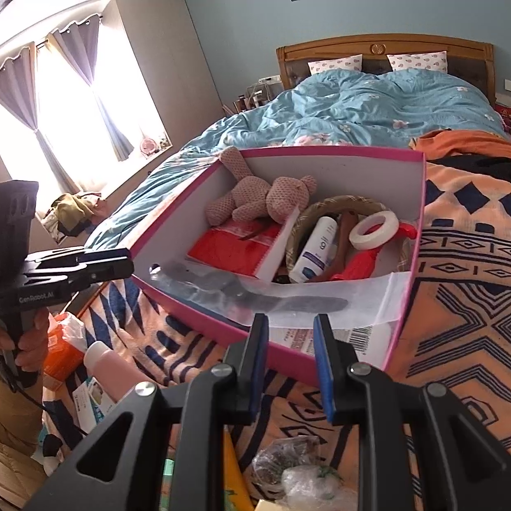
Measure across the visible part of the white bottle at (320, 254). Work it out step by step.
True size ≈ 3.4 cm
Opposite edges: (304, 245), (330, 259)
Size in the image = √((330 - 304)² + (259 - 245)²) = 30 px
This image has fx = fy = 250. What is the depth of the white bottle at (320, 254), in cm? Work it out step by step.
Distance from the camera = focal length × true size / size in the image = 250 × 3.4 / 30 = 28.3 cm
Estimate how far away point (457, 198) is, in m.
0.32
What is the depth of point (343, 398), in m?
0.07
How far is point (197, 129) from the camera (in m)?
2.35
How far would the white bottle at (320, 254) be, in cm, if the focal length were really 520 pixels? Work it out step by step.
Distance from the camera = focal length × true size / size in the image = 520 × 3.4 / 30 = 58.9 cm
